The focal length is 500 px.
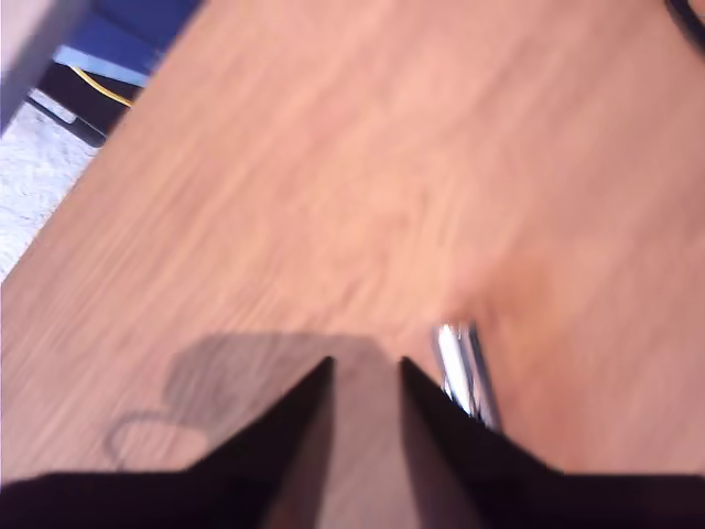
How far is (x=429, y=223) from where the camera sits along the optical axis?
0.19 metres

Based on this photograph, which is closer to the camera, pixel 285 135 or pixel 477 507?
pixel 477 507

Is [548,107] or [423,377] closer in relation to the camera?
[423,377]

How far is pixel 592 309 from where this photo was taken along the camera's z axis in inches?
8.00

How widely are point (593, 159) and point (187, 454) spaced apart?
194 mm

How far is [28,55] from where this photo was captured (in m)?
0.17

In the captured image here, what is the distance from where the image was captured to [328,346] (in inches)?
7.69

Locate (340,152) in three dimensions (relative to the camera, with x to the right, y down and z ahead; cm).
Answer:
(-0.7, -4.1, 18.4)

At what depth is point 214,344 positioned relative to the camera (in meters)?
0.19

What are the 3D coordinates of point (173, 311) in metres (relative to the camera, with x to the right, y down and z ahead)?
(-0.069, 0.017, 0.187)

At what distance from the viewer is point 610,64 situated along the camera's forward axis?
18.7 cm

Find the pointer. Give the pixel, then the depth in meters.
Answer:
(464,371), 0.198 meters

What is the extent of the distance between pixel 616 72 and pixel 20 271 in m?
0.23

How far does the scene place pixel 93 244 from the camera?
0.593 feet

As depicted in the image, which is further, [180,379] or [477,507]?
[180,379]

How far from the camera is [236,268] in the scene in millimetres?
187

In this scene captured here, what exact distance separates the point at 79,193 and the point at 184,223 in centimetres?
3.7

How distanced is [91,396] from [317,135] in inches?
5.10
